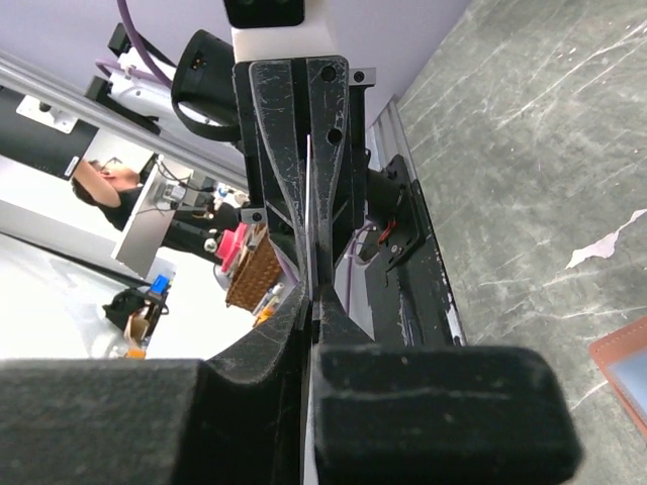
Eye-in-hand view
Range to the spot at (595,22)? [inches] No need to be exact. 14in
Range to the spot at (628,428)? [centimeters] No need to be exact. 21cm
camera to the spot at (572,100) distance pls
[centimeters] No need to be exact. 34cm
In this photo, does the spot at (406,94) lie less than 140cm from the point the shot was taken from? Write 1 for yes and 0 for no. 1
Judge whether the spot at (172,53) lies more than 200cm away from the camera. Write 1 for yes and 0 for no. 0
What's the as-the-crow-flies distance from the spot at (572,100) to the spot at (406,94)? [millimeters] 387mm
